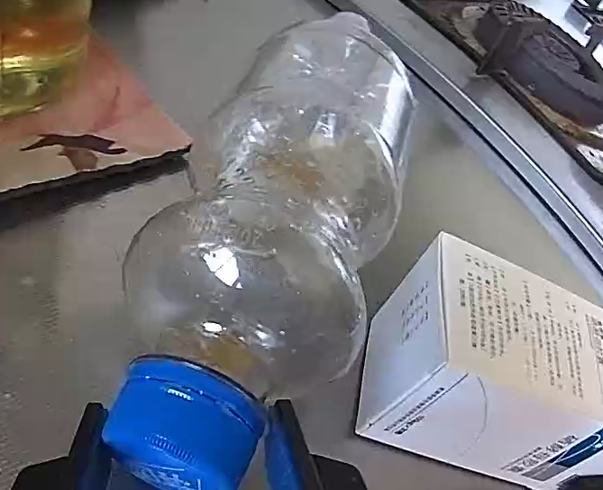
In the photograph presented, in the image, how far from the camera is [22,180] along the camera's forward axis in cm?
15.3

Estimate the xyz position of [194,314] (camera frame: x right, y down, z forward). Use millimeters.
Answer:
(-21, 13, 105)

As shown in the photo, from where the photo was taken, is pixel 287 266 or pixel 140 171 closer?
pixel 287 266

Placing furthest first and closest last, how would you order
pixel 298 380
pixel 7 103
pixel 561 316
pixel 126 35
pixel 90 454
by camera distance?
pixel 126 35, pixel 7 103, pixel 561 316, pixel 298 380, pixel 90 454

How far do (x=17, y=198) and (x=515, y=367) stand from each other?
0.150 m

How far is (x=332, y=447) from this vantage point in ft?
0.477

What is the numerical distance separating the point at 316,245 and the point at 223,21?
19.5 centimetres

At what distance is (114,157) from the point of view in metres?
0.174

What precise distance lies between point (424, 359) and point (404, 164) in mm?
57

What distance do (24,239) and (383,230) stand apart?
0.335 feet

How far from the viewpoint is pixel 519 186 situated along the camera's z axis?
27.2cm

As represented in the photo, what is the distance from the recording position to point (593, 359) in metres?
0.140

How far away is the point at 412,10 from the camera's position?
345 mm

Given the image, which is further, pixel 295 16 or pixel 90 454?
pixel 295 16

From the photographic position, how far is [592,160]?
318 millimetres

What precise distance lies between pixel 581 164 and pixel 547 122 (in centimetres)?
3.2

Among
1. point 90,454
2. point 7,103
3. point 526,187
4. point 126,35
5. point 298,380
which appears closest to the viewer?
point 90,454

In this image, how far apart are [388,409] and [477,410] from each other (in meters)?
0.023

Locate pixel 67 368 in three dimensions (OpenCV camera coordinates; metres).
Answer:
(-0.060, 0.032, 0.131)

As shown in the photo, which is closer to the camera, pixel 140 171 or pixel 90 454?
pixel 90 454

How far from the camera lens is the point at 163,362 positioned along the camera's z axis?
99 millimetres

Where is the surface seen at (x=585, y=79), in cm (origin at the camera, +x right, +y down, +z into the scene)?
(20.0, -11.3, 33.7)

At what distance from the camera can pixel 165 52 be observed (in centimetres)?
23.2
